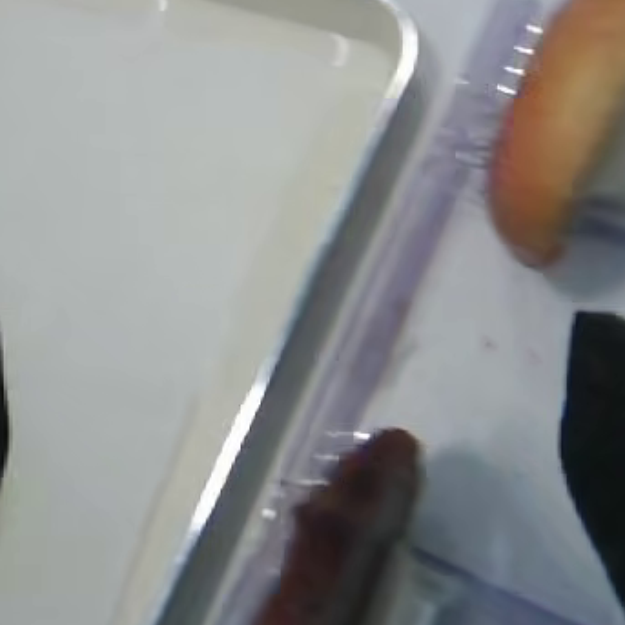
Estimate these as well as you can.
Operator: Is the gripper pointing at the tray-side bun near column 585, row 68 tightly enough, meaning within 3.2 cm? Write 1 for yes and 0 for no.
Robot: 0
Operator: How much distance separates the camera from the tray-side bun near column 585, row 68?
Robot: 22.5 cm.
